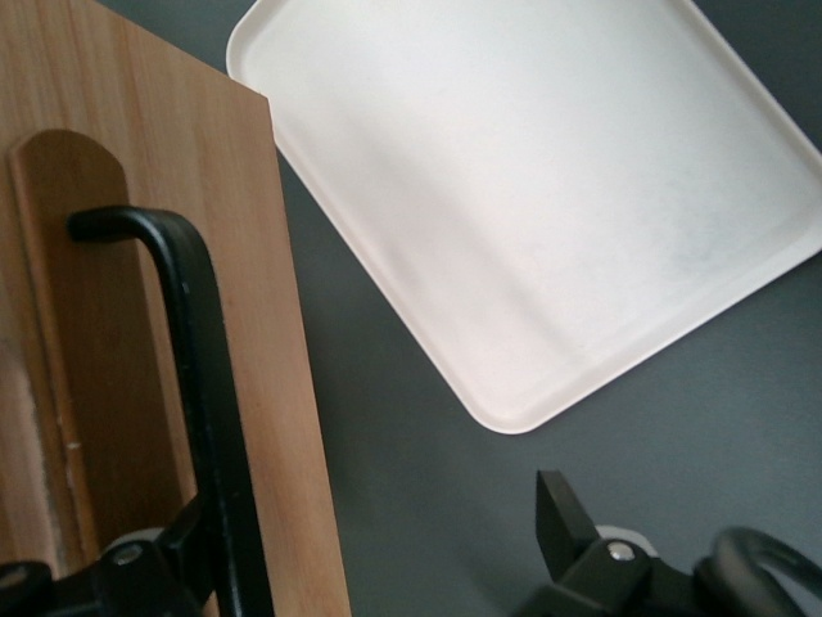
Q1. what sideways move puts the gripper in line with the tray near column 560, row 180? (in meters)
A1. Approximately 0.106 m to the right.

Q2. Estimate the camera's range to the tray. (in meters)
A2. Its depth is about 0.337 m.

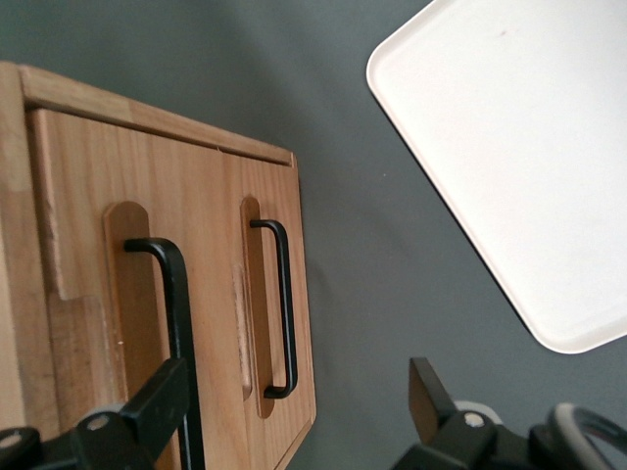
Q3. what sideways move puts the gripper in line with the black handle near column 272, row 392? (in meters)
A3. Approximately 0.034 m to the left.

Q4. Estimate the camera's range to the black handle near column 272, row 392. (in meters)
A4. Its depth is about 0.354 m.

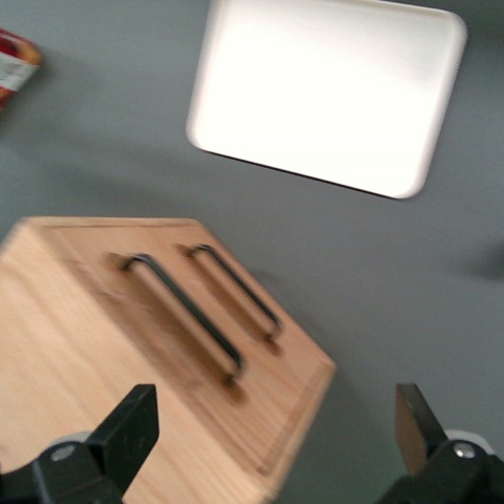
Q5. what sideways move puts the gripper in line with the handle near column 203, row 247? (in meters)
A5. Approximately 0.123 m to the left.

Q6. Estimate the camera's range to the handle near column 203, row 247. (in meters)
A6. Its depth is about 0.559 m.

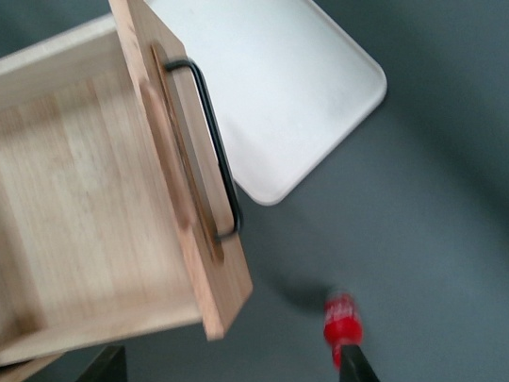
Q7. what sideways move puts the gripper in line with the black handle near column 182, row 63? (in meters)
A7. Approximately 0.046 m to the left.

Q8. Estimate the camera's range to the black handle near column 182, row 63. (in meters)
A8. Its depth is about 0.282 m.

